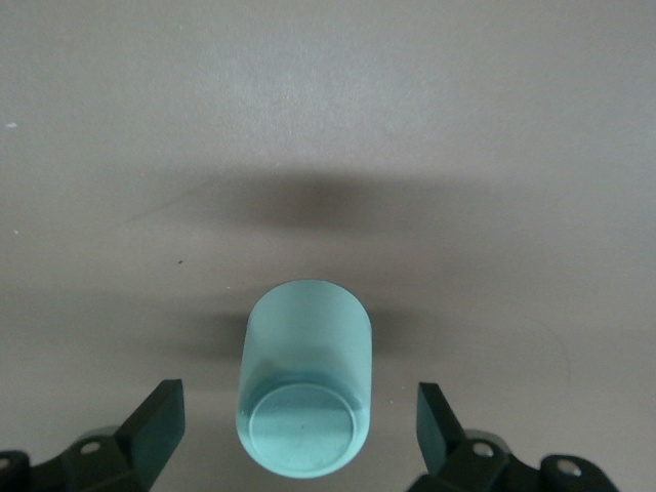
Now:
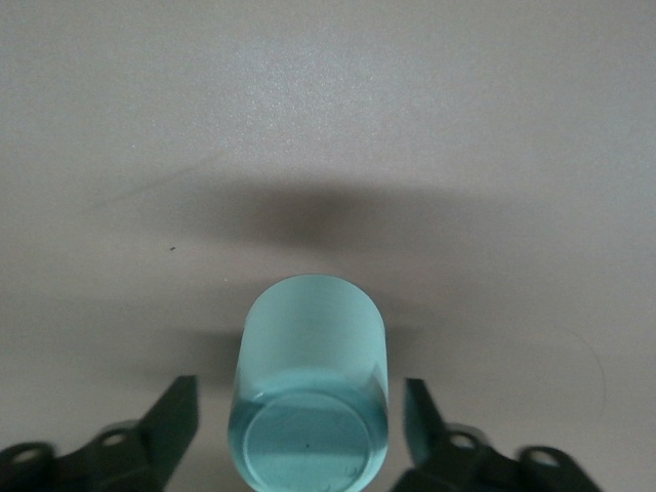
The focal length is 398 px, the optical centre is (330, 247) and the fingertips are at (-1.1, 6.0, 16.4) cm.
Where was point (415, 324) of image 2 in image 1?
[400, 308]
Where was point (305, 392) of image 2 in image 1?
[300, 384]
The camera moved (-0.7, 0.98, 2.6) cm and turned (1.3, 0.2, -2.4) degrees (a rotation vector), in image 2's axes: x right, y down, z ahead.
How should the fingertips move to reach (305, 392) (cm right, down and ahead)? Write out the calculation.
Same point in image 1: (300, 384)
Lens distortion: small, but the parallax is too slight for a reliable depth
Depth: about 12.9 cm
Right of the camera = (x - centre x) * depth / focal length = (305 - 330) * 12.9 / 398 = -0.8 cm
Down from the camera = (y - centre y) * depth / focal length = (392 - 247) * 12.9 / 398 = 4.7 cm
From the fingertips = (right, down, depth) - fingertips = (-0.8, 4.7, 12.9) - (-1.1, 6.0, 16.4) = (0.3, -1.3, -3.5) cm
Would the fingertips close on that exact spot? maybe
